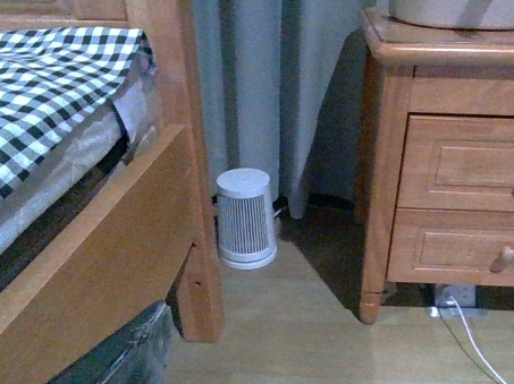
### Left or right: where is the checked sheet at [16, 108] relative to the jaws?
left

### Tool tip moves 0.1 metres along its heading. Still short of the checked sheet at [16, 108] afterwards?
yes

